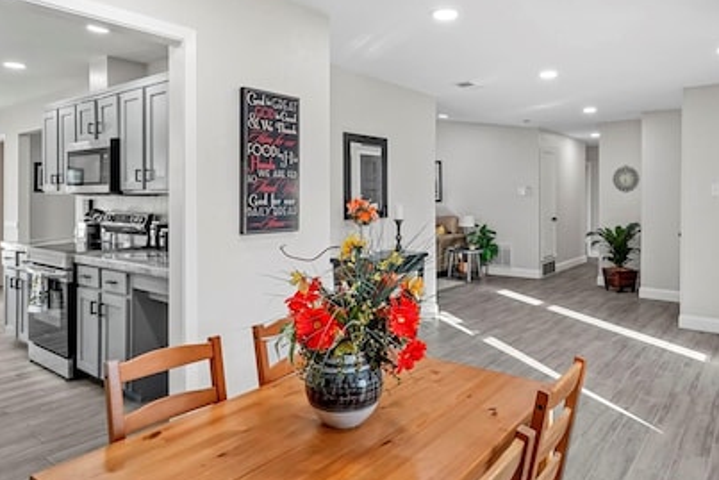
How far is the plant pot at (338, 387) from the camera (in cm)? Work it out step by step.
Endpoints: (304, 390), (382, 390)
True span ≈ 21.0 cm
Span in the image = 382 − 304 = 78 px
Focal length ≈ 510 px
Distance = focal length × true span ÷ span in the image = 510 × 21.0 ÷ 78 = 137.3 cm
